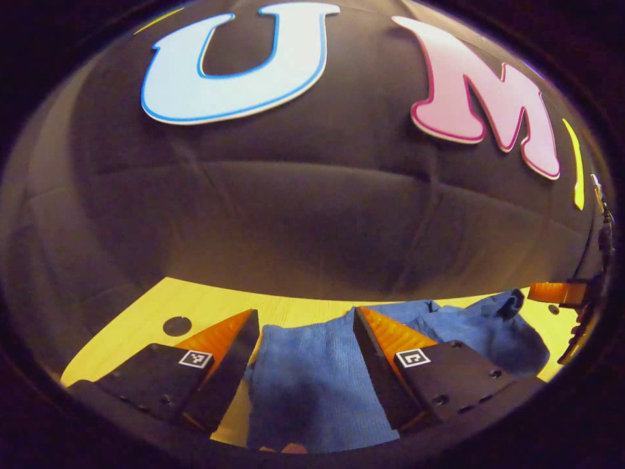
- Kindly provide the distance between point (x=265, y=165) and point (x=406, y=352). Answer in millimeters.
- Somewhere around 276mm.
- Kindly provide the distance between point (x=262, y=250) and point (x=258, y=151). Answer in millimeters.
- Somewhere around 186mm.
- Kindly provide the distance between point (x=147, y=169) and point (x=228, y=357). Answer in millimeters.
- Somewhere around 360mm.
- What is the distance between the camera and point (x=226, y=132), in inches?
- Its depth is about 9.3in.
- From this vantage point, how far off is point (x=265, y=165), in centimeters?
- Depth: 26.5cm.
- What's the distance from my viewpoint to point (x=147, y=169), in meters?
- I'd say 0.257m.
